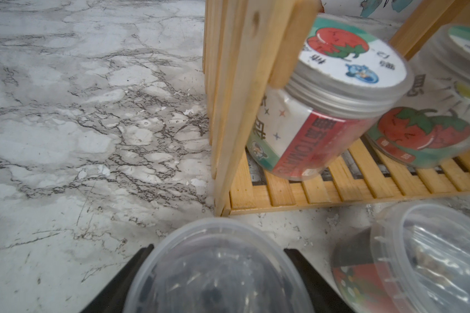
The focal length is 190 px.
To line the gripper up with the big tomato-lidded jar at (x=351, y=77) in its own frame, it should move 68 millimeters right and 77 millimeters up.
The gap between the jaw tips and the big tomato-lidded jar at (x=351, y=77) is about 109 millimeters.
